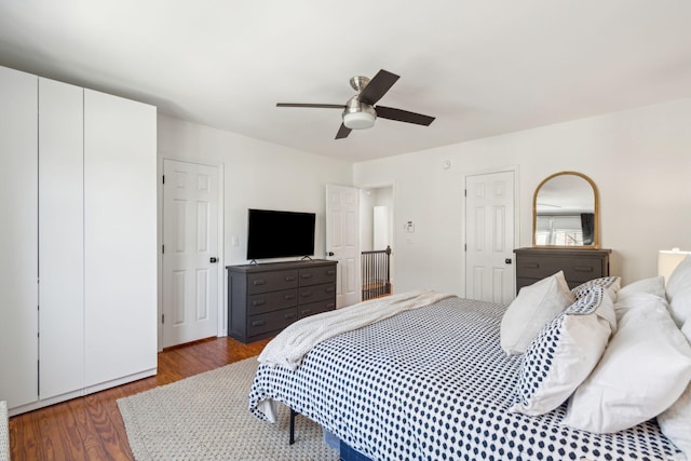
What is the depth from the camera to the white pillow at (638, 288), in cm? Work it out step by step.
Edges: (618, 292), (665, 289)
Real size parallel to the image plane ≈ 26.4 cm
Size in the image = √((665 − 618)² + (292 − 289)²) = 47 px
Focal length ≈ 340 px
Depth = focal length × real size ÷ size in the image = 340 × 26.4 ÷ 47 = 191.0 cm
